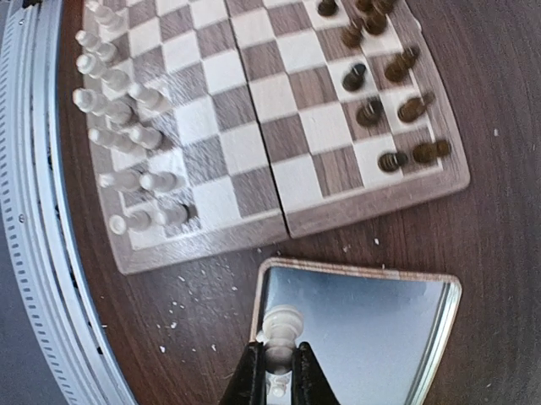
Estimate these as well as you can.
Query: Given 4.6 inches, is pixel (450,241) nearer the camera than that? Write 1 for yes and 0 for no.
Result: 0
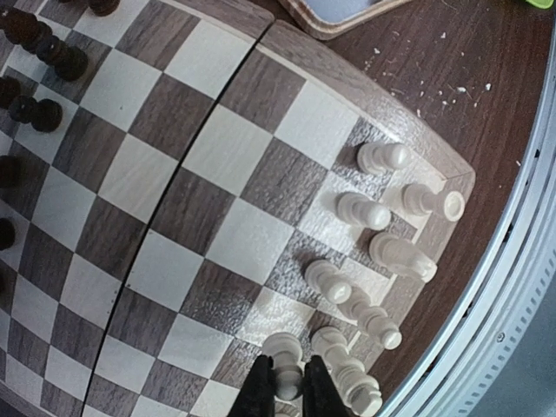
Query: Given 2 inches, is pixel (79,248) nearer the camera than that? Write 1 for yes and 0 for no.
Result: 0
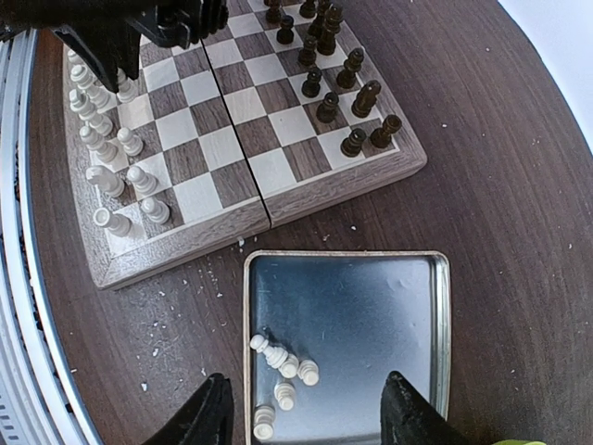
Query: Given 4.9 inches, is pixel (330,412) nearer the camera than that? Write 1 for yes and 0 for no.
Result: 0
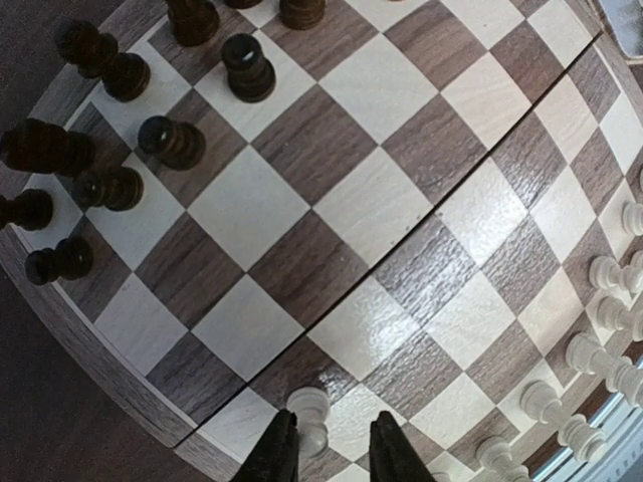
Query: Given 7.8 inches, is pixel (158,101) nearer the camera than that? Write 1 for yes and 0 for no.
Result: 1
